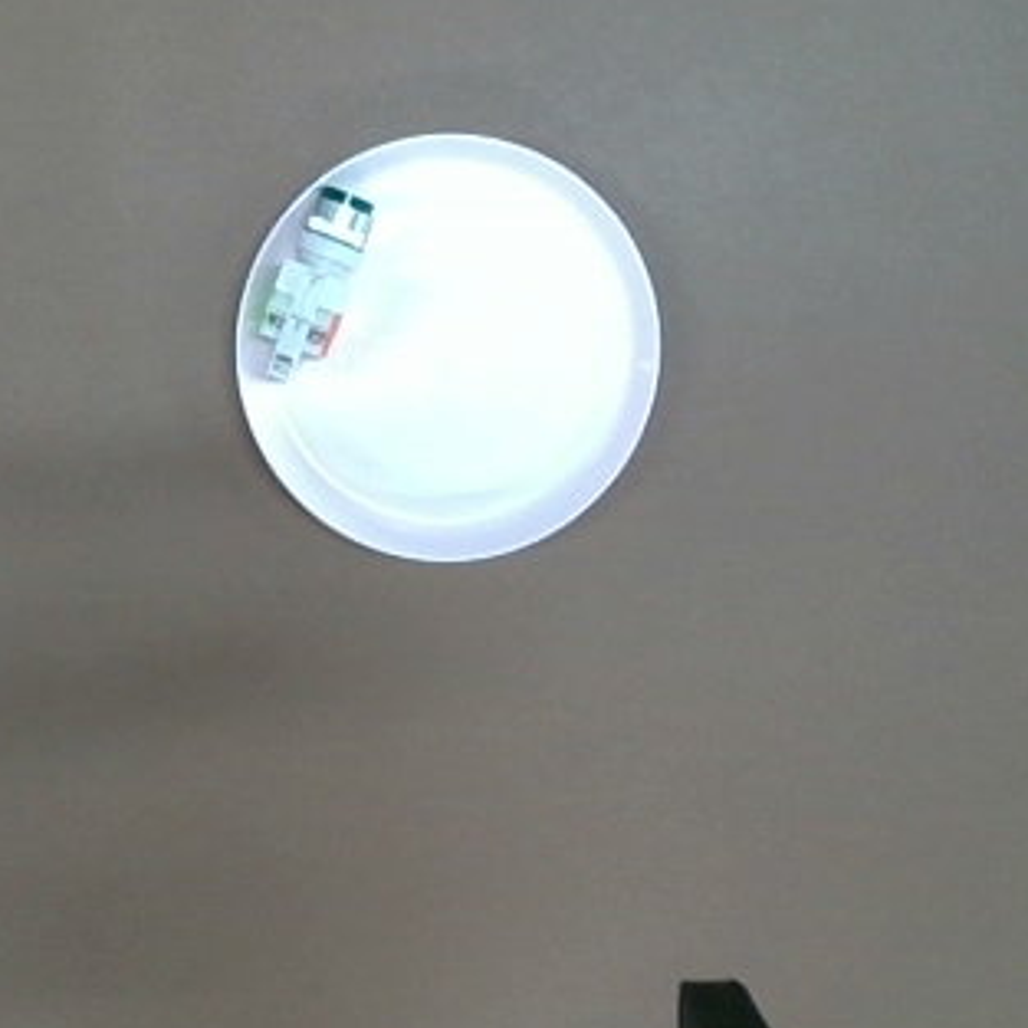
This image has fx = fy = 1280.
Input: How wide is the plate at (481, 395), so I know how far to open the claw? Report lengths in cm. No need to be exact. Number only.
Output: 18
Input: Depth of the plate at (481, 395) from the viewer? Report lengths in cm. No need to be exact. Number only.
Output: 57
